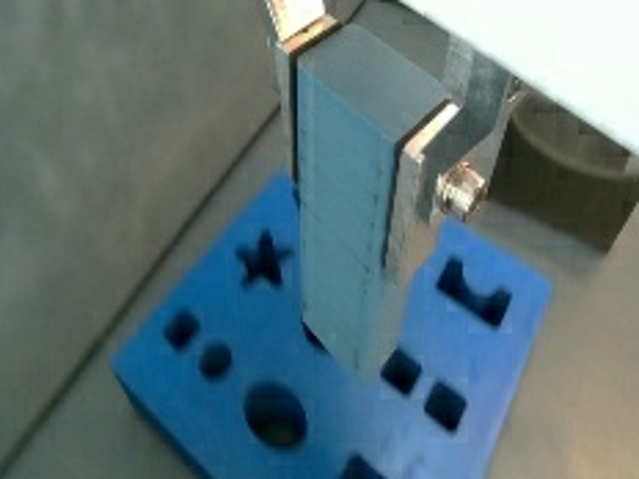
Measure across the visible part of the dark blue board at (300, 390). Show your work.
Physical size ≈ 23.8 cm
Opposite edges: (140, 331), (489, 460)
Size in pixels = √((489 − 140)² + (460 − 331)²) = 372 px
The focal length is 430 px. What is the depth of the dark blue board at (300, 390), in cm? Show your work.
Depth = focal length × physical size / size in pixels = 430 × 23.8 / 372 = 27.5 cm
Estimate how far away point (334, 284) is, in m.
0.164
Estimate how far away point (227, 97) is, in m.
0.451
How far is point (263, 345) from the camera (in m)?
0.296
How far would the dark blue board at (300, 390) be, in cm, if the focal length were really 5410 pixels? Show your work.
Depth = focal length × physical size / size in pixels = 5410 × 23.8 / 372 = 346.1 cm
